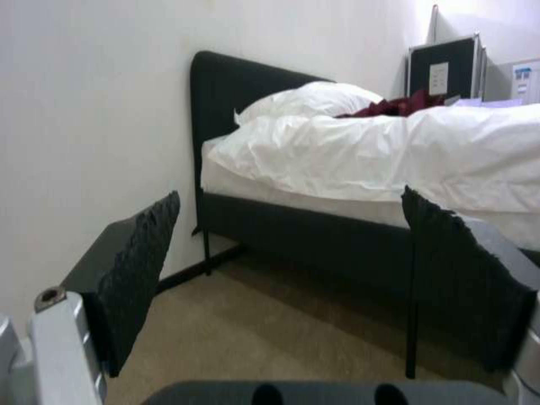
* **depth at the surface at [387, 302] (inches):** 42
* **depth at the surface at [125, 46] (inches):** 40
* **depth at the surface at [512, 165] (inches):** 22
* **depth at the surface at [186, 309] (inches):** 43
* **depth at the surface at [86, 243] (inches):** 39
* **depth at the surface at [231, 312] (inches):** 41
